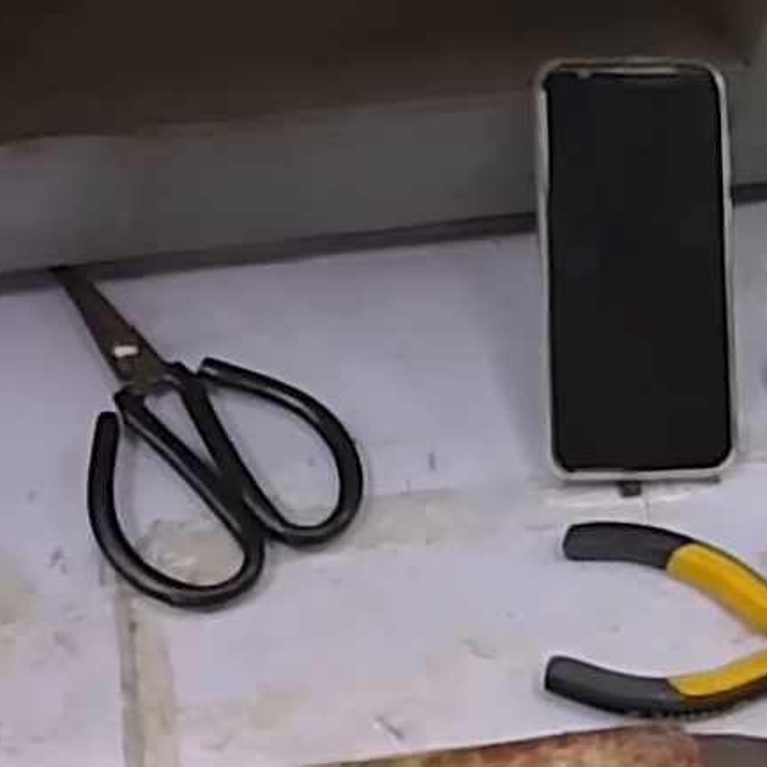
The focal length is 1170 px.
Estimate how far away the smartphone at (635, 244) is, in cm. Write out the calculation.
Opposite edges: (632, 60), (637, 482)
True size across the line of sight: about 16.7 cm
Apparent size = sqrt((637 - 632)^2 + (482 - 60)^2) = 422 px
Distance = focal length * true size / apparent size = 1170 * 16.7 / 422 = 46.3 cm
